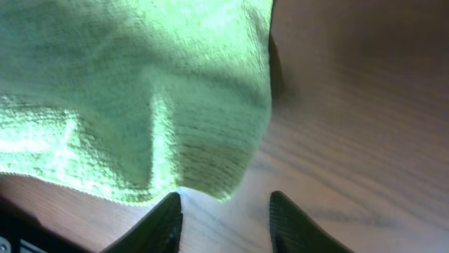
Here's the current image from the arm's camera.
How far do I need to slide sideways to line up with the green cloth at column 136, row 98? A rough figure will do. 6 centimeters to the left, more or less.
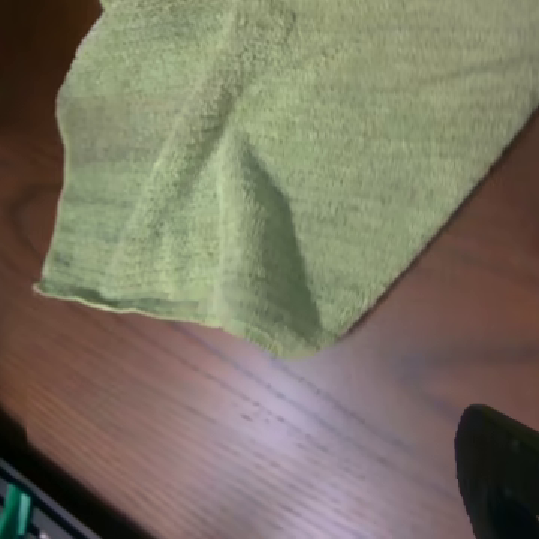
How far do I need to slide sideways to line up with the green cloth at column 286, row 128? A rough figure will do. 4 centimeters to the right, more or less.
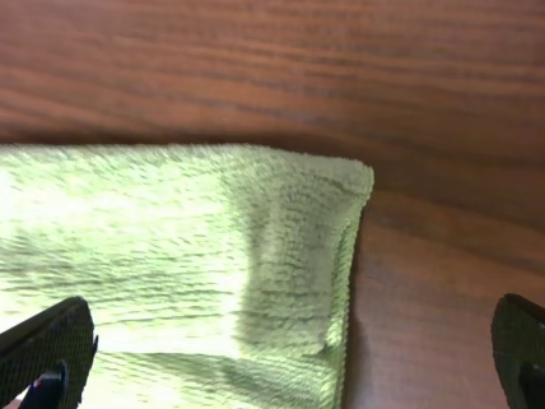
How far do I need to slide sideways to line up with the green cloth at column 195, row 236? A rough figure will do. 3 centimeters to the left, more or less.
